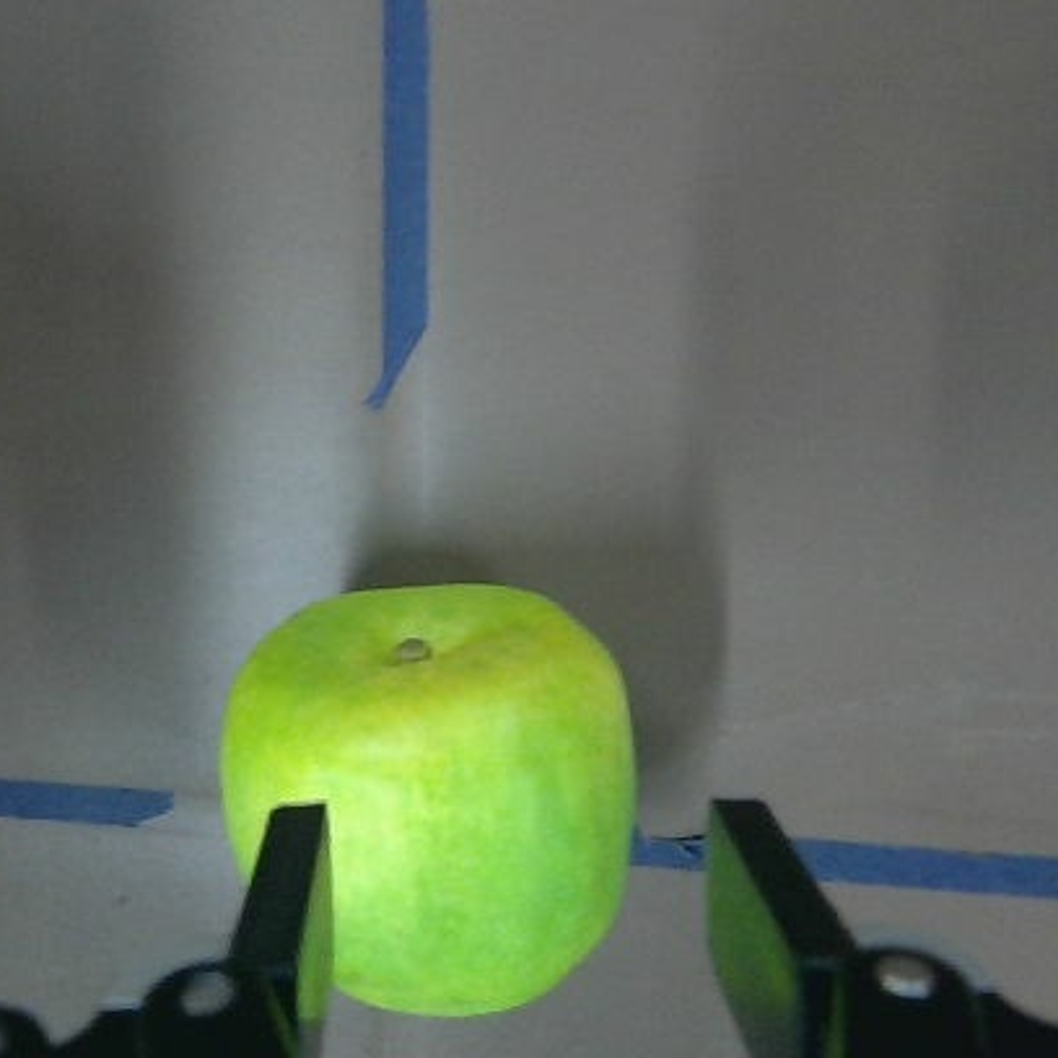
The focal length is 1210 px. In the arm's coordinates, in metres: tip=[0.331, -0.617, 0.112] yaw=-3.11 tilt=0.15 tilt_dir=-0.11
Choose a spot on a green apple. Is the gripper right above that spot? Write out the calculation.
Green apple: at (455, 719)
Going straight down, the gripper lands at: (540, 732)
Error right in the picture ~ -0.015 m
Error up in the picture ~ 0.002 m
Picture right, in the arm's axes = (cos(yaw), sin(yaw)) = (cos(-3.11), sin(-3.11)) = (-1.000, -0.032)
Picture up, in the arm's axes = (-sin(yaw), cos(yaw)) = (0.032, -1.000)
Move = error right * picture right + error up * picture up = -0.015 * (-1.000, -0.032) + 0.002 * (0.032, -1.000) = (0.015, -0.002) m
Target = tip + move = (0.331, -0.617) + (0.015, -0.002) = (0.346, -0.619) m
Distance to move = sqrt(0.015**2 + (-0.002)**2) = 0.015 m
Lined up (within 0.02 m)? 0.015 < 0.02, so yes
